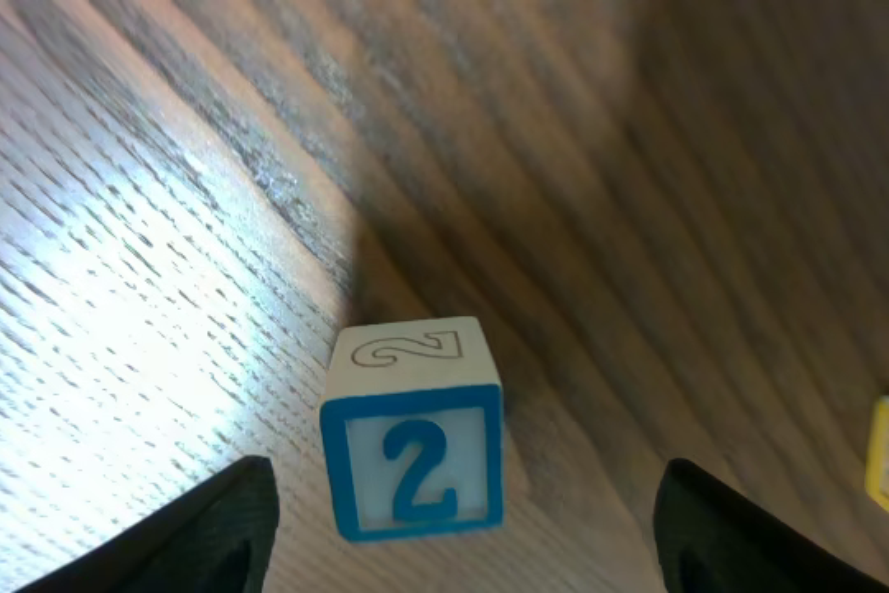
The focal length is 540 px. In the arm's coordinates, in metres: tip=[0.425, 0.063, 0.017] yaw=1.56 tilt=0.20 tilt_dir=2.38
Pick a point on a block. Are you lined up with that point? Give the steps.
Block: at (412, 404)
Where the gripper would land: (457, 486)
Error right in the image ≈ -0.007 m
Error up in the image ≈ 0.019 m
Image right, in the arm's axes = (cos(yaw), sin(yaw)) = (cos(1.56), sin(1.56)) = (0.011, 1.000)
Image up, in the arm's axes = (-sin(yaw), cos(yaw)) = (-1.000, 0.011)
Move = error right · image right + error up · image up = -0.007 · (0.011, 1.000) + 0.019 · (-1.000, 0.011) = (-0.019, -0.007) m
Goal = tip + move = (0.425, 0.063) + (-0.019, -0.007) = (0.406, 0.056) m
Length of the move = √((-0.019)² + (-0.007)²) = 0.02025 m
Lined up (within 0.02 m)? 0.02025 ≥ 0.02, so no
